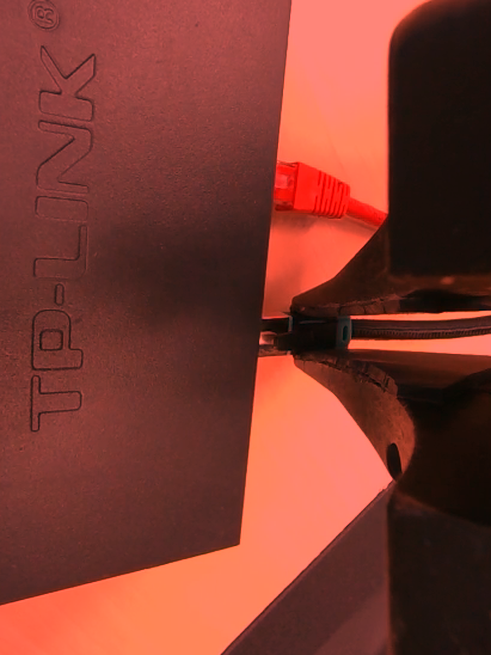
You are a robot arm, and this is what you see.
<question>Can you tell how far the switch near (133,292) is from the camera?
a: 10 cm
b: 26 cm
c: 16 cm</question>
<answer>a</answer>
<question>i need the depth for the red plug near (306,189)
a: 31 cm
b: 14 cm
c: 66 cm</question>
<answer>b</answer>
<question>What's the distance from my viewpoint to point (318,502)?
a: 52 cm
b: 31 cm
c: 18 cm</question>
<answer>c</answer>
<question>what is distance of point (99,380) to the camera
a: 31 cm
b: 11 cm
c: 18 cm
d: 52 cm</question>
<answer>b</answer>
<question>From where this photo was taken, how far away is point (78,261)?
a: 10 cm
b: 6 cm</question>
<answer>a</answer>
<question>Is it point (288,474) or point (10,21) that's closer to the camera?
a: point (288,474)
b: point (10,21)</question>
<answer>b</answer>
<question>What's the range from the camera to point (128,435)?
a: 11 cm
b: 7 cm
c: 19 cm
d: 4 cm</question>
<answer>a</answer>
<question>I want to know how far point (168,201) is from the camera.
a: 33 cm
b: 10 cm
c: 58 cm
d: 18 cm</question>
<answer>b</answer>
